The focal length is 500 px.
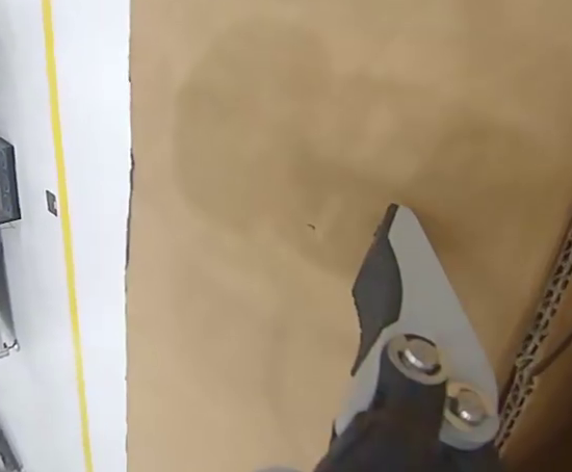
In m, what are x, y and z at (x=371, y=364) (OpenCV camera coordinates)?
(0.014, 0.021, 0.091)

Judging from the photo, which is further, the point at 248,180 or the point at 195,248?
the point at 195,248

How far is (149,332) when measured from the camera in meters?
0.20

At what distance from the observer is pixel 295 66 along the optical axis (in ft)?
0.44

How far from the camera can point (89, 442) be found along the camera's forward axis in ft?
8.60

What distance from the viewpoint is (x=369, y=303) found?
0.12m

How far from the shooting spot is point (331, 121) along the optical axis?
0.436ft

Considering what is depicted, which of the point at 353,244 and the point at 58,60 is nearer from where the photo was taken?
the point at 353,244

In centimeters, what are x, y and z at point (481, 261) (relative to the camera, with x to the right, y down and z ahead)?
(4.3, 0.5, 12.9)

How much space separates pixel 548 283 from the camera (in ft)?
0.41

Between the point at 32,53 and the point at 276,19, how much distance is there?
2.26m

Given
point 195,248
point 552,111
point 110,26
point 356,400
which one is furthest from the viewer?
point 110,26

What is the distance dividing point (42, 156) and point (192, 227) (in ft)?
7.51

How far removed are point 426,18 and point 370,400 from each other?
0.08 meters

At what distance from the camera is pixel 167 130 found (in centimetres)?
16.3

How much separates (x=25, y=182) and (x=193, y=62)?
2.60 m

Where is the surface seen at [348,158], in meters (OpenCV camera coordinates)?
(0.015, -0.020, 0.133)

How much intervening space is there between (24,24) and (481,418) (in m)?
2.40

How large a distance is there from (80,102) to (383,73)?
1892 millimetres

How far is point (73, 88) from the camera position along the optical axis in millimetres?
1778

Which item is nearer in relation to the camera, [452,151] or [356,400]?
[356,400]

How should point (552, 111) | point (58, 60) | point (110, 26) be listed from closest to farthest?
point (552, 111) < point (110, 26) < point (58, 60)

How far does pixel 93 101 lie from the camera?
5.595 ft
